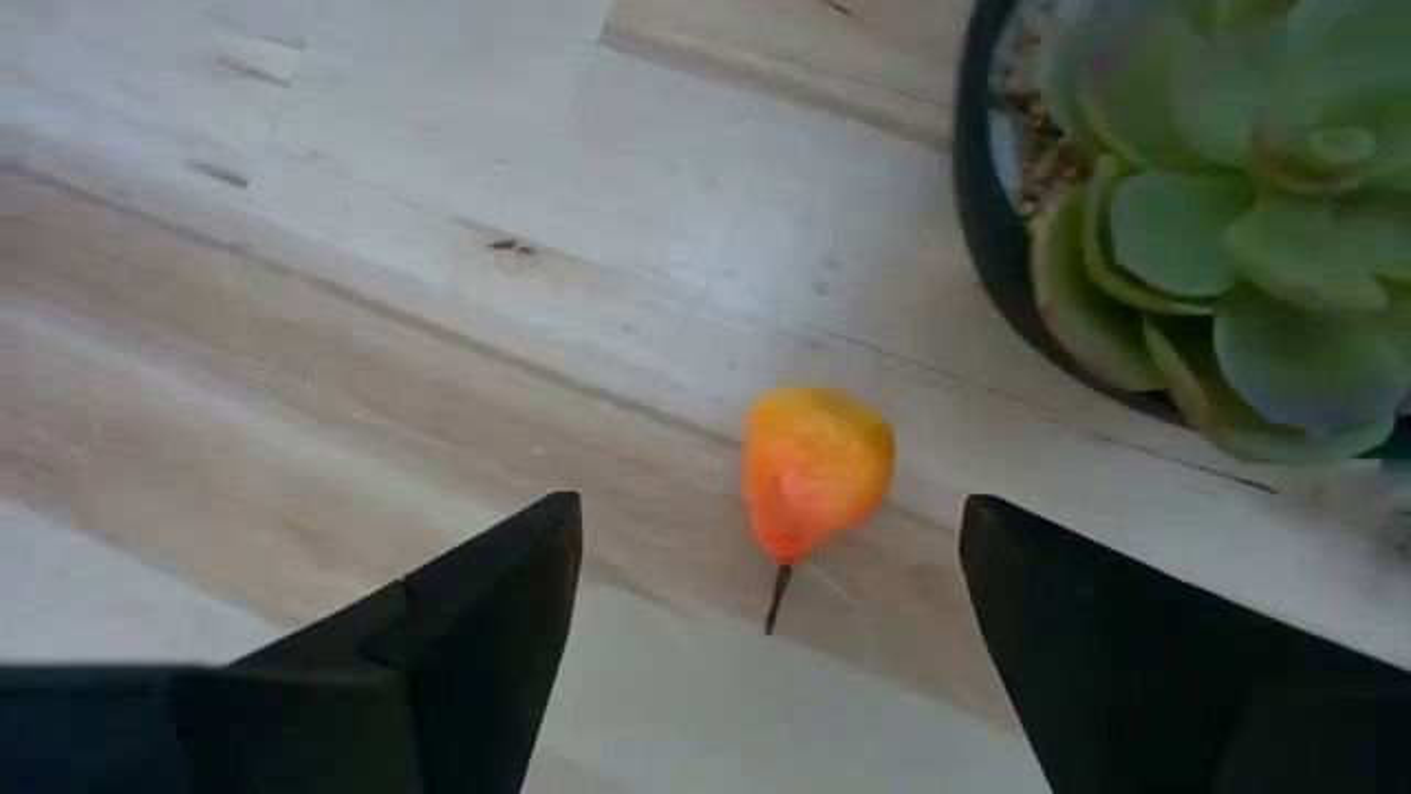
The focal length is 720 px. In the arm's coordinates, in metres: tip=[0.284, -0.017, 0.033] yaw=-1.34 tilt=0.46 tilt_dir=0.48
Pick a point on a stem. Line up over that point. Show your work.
Stem: at (779, 592)
Spot straight below the gripper: (783, 512)
Gap right in the image: about -0.001 m
Gap up in the image: about -0.018 m
Image right, in the arm's axes = (cos(yaw), sin(yaw)) = (cos(-1.34), sin(-1.34)) = (0.229, -0.973)
Image up, in the arm's axes = (-sin(yaw), cos(yaw)) = (0.973, 0.229)
Move = gap right * image right + gap up * image up = -0.001 * (0.229, -0.973) + (-0.018) * (0.973, 0.229) = (-0.018, -0.003) m
Goal = tip + move = (0.284, -0.017) + (-0.018, -0.003) = (0.266, -0.020) m
Distance to move = sqrt((-0.018)^2 + (-0.003)^2) = 0.018 m
Already lined up (within 0.02 m)? 0.018 < 0.02, so yes
